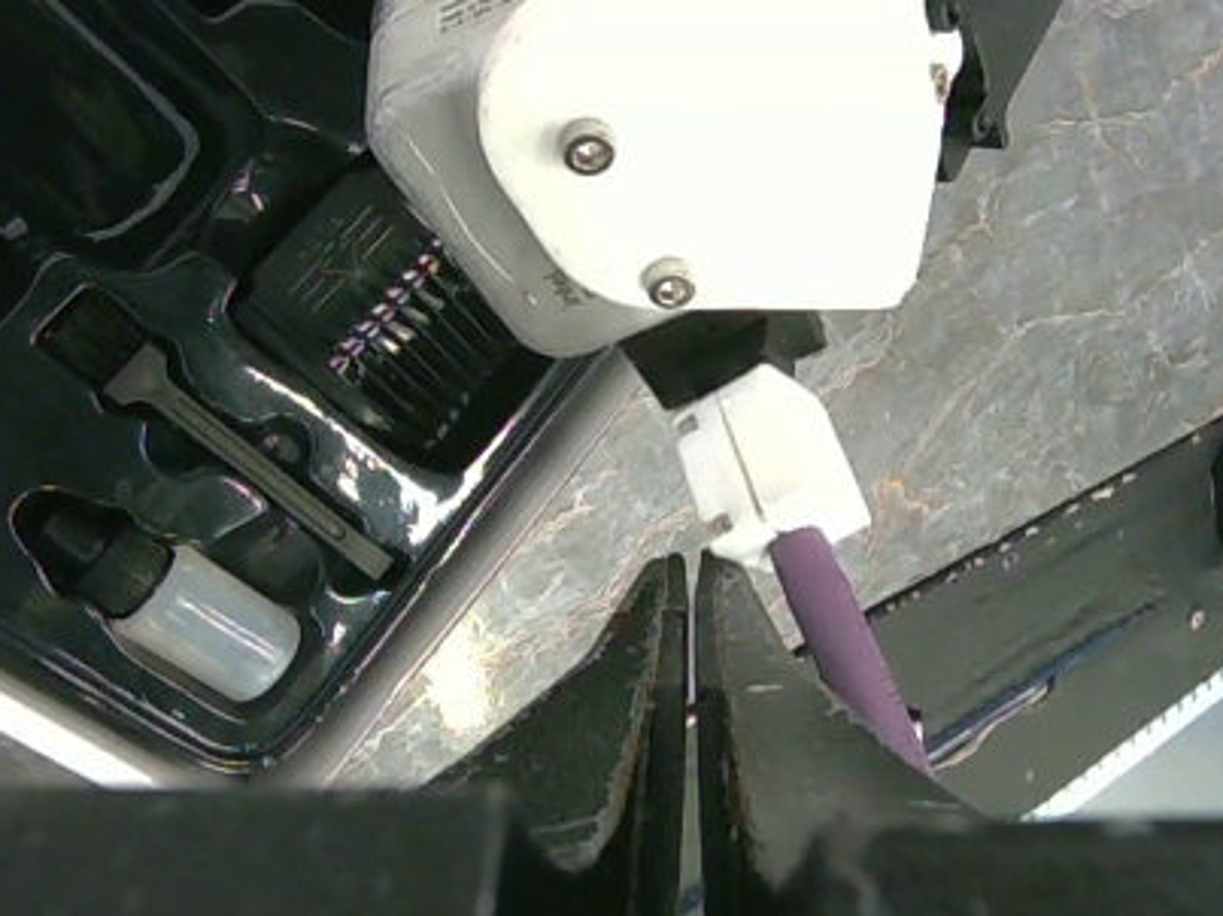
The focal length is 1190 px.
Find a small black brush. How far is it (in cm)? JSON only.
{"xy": [95, 338], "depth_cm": 21.5}
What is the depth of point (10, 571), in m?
0.210
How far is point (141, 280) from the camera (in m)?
0.218
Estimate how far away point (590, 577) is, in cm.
34.3
